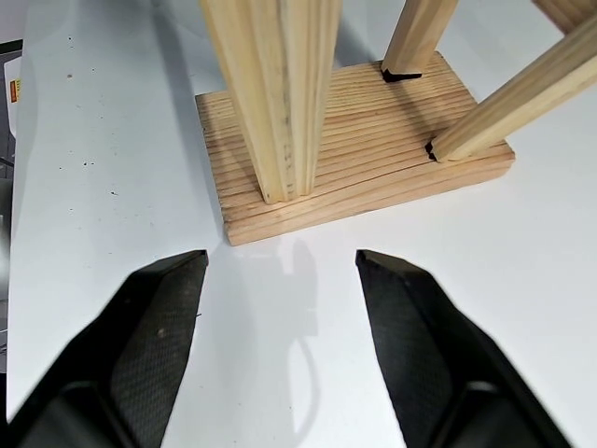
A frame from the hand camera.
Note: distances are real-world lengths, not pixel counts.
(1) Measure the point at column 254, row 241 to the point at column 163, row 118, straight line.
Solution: about 14.8 cm
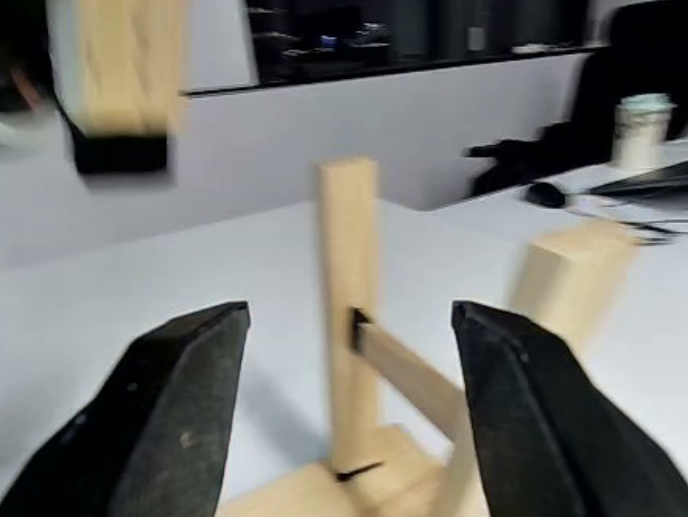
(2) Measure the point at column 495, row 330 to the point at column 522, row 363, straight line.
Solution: about 1.1 cm
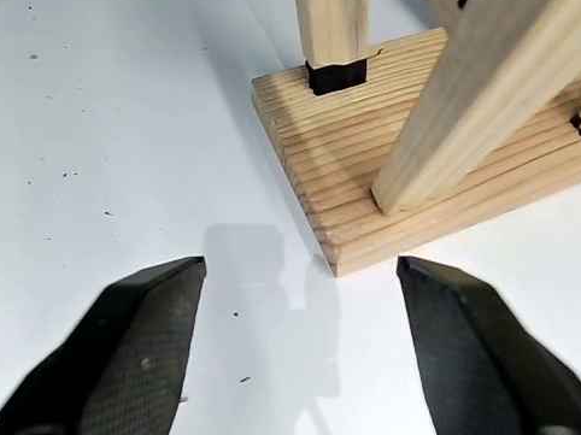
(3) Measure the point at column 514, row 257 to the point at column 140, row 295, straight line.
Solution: about 20.3 cm
